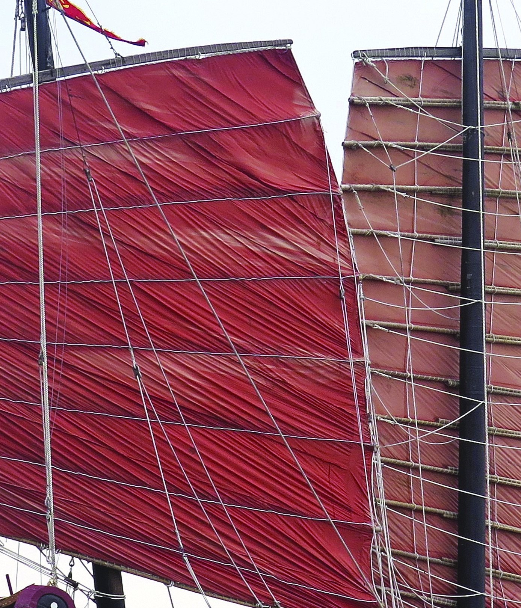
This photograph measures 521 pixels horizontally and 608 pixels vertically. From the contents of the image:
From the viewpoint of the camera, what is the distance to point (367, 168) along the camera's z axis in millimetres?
19286

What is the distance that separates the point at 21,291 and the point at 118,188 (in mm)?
1617

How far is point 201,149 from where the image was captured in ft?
49.8

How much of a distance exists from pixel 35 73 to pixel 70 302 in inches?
107

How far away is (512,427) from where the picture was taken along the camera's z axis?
18.9m

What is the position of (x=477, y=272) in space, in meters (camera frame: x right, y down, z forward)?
(3.03, -0.45, 17.75)

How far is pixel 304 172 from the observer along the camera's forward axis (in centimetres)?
1514

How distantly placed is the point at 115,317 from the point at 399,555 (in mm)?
5491

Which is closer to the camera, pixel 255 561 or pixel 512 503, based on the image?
pixel 255 561

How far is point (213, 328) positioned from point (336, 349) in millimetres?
1434

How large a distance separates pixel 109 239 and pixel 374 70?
6.41 meters

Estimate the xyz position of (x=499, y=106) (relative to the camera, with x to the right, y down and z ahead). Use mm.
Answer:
(3726, -3081, 20068)

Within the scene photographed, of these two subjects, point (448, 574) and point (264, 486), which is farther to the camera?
point (448, 574)

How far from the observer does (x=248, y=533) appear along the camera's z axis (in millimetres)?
14454

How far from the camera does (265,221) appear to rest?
15.0m

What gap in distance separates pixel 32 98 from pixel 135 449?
4185 millimetres

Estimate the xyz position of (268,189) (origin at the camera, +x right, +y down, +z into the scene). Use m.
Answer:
(0.10, -1.32, 15.12)

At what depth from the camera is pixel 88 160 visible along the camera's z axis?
49.6 feet

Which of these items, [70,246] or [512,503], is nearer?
[70,246]

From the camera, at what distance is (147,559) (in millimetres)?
14338

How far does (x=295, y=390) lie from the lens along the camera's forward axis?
14.7m
